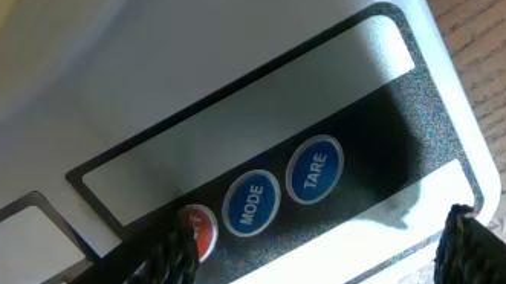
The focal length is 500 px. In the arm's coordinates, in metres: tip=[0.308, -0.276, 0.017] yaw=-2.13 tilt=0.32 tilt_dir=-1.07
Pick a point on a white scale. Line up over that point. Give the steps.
White scale: at (286, 25)
Where the gripper would land: (311, 227)
Error right in the image ≈ -0.005 m
Error up in the image ≈ 0.042 m
Image right, in the arm's axes = (cos(yaw), sin(yaw)) = (cos(-2.13), sin(-2.13)) = (-0.531, -0.848)
Image up, in the arm's axes = (-sin(yaw), cos(yaw)) = (0.848, -0.531)
Move = error right × image right + error up × image up = -0.005 × (-0.531, -0.848) + 0.042 × (0.848, -0.531) = (0.038, -0.018) m
Goal = tip + move = (0.308, -0.276) + (0.038, -0.018) = (0.346, -0.294) m
Distance to move = √(0.038² + (-0.018)²) = 0.042 m
Lined up before moving (within 0.02 m)? 0.042 ≥ 0.02, so no
